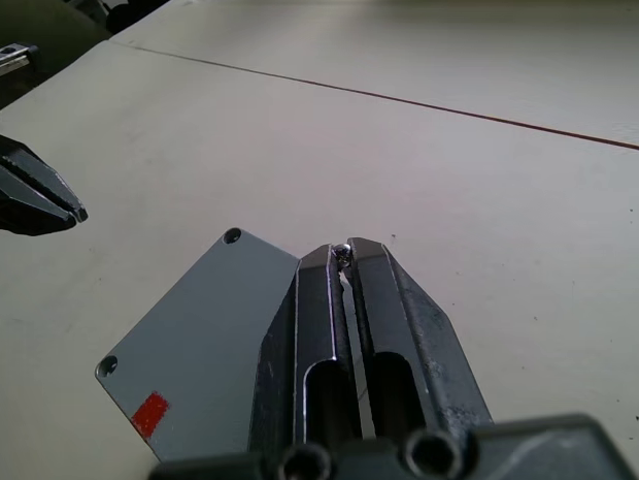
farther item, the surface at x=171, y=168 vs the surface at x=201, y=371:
the surface at x=171, y=168
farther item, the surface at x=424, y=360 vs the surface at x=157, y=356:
the surface at x=157, y=356
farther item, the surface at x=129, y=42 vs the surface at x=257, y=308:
the surface at x=129, y=42
